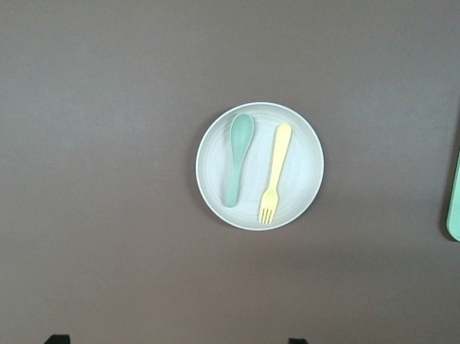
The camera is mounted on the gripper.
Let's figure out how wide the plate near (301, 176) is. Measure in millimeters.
200 mm
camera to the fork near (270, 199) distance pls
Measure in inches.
23.4 in from the camera.
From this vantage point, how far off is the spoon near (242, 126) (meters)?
It's about 0.565 m away.
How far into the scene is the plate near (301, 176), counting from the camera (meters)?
Close to 0.591 m.
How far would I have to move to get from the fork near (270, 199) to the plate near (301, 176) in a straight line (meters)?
About 0.063 m.
